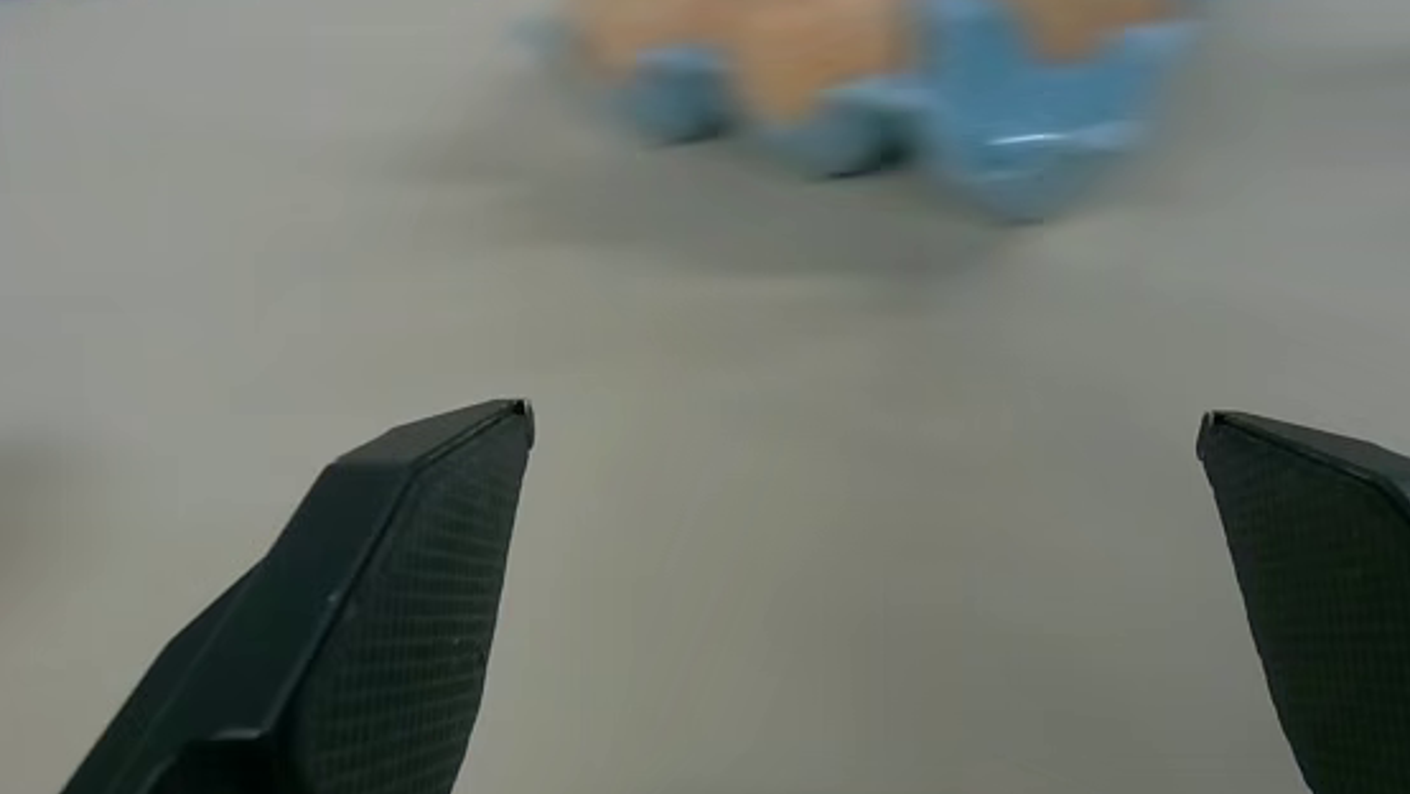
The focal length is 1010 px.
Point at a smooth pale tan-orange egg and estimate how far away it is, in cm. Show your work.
Position in the image: (813, 19)
Opposite edges: (729, 51), (901, 16)
Size in the image = √((901 - 729)² + (51 - 16)²) = 176 px
True size ≈ 4.1 cm
Depth = focal length · true size / size in the image = 1010 · 4.1 / 176 = 23.5 cm
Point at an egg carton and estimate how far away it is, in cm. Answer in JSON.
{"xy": [1021, 133], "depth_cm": 21.7}
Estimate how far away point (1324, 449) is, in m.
0.083
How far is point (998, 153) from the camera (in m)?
0.215
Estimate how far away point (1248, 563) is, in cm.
9.4
